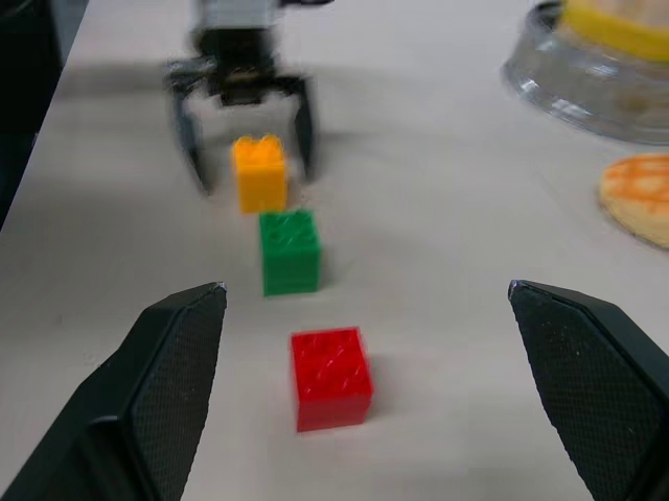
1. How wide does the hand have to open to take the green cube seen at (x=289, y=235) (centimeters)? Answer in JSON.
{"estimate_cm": 2.9}
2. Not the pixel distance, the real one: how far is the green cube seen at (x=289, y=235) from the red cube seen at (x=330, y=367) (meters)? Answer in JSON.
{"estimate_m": 0.075}
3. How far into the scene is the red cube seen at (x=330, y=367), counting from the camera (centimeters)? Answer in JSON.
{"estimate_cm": 16.5}
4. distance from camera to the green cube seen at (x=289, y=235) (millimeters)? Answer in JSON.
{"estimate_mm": 211}
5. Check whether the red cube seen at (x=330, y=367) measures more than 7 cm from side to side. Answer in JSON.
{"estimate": false}
